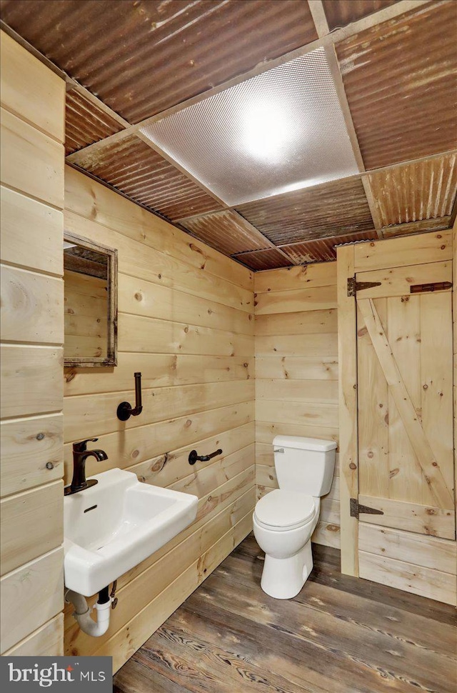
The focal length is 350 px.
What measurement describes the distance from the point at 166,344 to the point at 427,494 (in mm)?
1872

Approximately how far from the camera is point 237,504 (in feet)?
9.00

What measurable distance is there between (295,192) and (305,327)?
1.33 metres

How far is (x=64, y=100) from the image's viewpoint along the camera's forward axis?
109 cm

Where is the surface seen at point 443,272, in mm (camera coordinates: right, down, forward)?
(1340, -461, 2209)

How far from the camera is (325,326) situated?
9.32 feet

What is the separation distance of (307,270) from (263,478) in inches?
70.5

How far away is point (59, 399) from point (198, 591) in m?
1.79

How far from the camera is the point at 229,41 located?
963mm

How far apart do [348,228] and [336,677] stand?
2368 millimetres

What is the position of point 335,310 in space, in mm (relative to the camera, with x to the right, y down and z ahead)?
(850, -287, 2816)

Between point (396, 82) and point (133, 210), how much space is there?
125 centimetres

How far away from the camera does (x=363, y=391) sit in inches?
94.7

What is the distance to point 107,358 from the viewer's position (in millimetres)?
1635

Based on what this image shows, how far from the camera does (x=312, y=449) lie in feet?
8.52

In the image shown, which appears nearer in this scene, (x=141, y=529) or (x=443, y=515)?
(x=141, y=529)

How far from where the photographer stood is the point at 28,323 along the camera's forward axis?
0.98 meters

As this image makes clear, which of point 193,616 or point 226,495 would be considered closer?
point 193,616

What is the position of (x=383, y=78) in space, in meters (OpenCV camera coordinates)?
(0.47, -0.82, 1.08)

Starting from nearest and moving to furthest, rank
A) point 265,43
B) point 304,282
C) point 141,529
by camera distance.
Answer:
point 265,43 < point 141,529 < point 304,282

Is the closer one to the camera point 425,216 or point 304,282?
point 425,216

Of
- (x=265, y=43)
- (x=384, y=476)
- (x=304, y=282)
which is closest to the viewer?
(x=265, y=43)

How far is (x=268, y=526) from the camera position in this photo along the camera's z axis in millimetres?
2115
